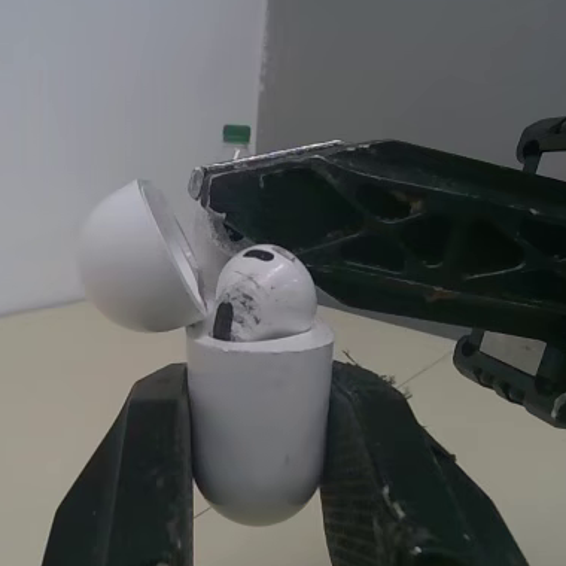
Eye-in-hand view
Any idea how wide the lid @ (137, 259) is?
1.6 cm
